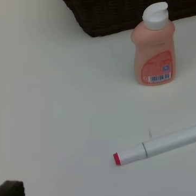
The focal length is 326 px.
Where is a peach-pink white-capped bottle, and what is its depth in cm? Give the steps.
Location: (154, 51)
Edges: (134, 44), (173, 44)
Apparent size = 173 - 134 = 39 px
Actual size: about 4.9 cm
Distance = focal length * actual size / apparent size = 326 * 4.9 / 39 = 41.0 cm
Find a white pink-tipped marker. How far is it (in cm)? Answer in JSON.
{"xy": [176, 138], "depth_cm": 38.5}
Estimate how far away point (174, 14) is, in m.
0.51
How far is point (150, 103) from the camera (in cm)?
43.0
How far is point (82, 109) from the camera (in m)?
0.43
